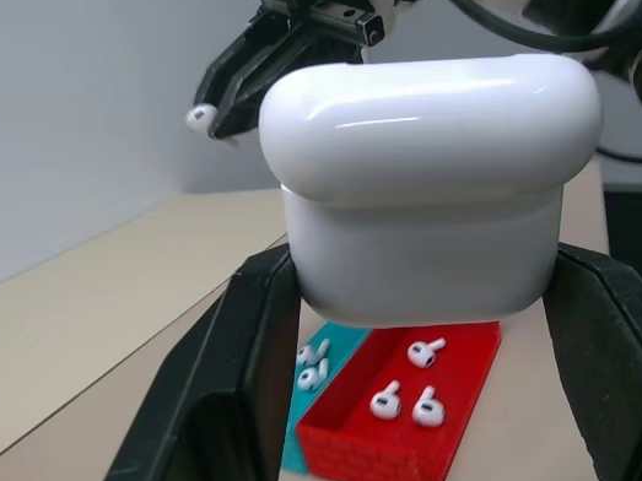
### Let me know whether the white case at x=424, y=174 exceeds 10 cm in width.
no

### The white case at x=424, y=174 or the earbud at x=386, y=403: which one is nearer the camera?
white case

